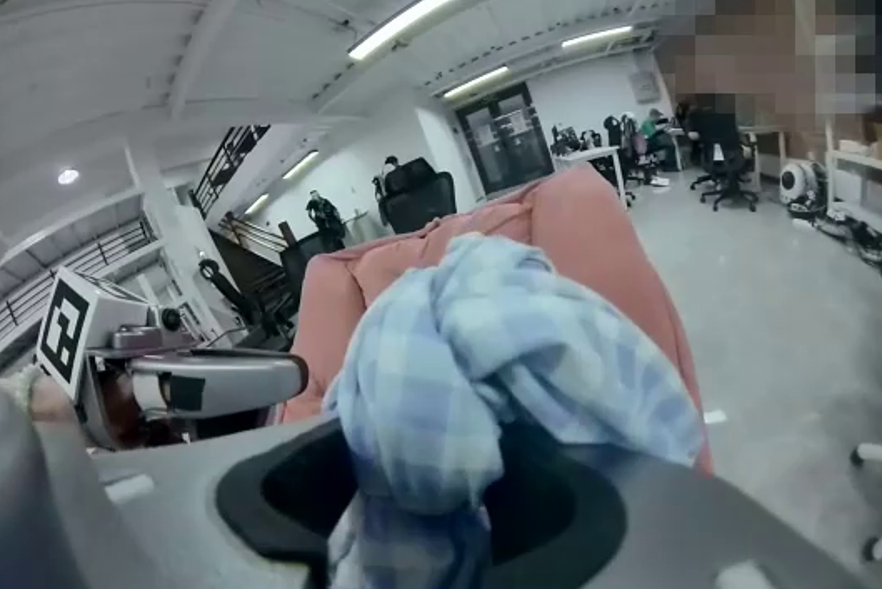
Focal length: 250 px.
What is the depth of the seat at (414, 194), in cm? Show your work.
Physical size ≈ 54.3 cm
Opposite edges: (382, 210), (452, 178)
Size in pixels = √((452 − 382)² + (210 − 178)²) = 77 px
Distance = focal length × physical size ÷ size in pixels = 250 × 54.3 ÷ 77 = 176.3 cm
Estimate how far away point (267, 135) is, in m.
3.93
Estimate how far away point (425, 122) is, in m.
4.17
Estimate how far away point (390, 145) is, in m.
4.41
